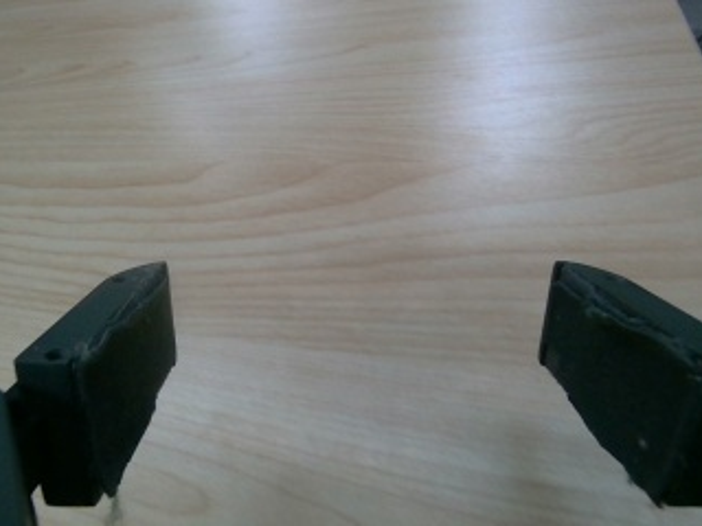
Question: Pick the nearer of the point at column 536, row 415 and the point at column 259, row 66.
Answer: the point at column 536, row 415

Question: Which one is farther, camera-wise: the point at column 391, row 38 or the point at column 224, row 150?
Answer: the point at column 391, row 38

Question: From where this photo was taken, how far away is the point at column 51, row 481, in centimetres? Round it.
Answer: approx. 7 centimeters

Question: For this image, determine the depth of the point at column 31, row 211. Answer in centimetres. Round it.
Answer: approx. 21 centimeters

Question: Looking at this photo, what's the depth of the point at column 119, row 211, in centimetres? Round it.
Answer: approx. 20 centimeters

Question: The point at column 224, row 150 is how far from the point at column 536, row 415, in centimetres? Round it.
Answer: approx. 17 centimeters

